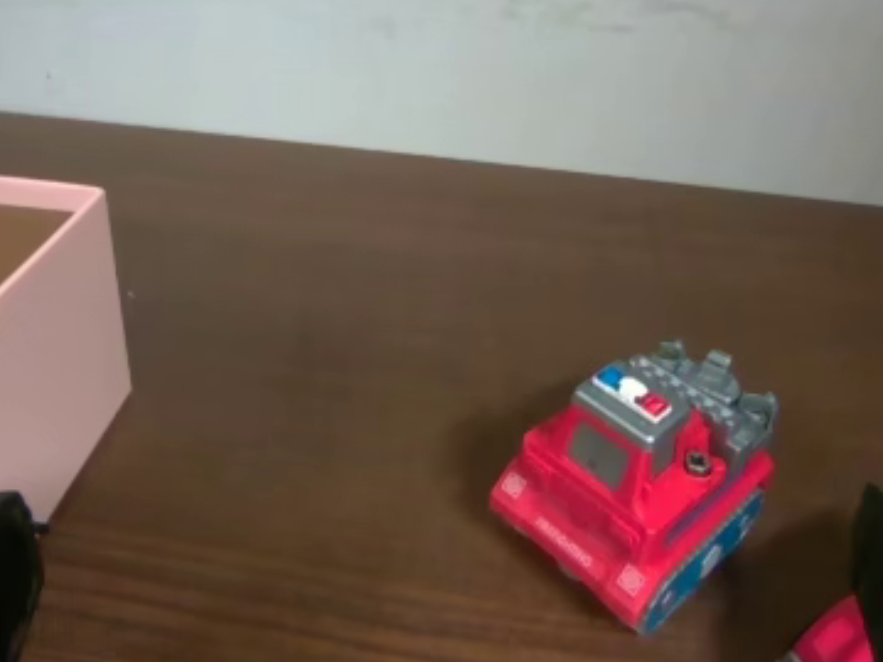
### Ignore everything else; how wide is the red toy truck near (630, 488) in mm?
99 mm

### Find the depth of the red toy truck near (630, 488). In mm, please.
255 mm

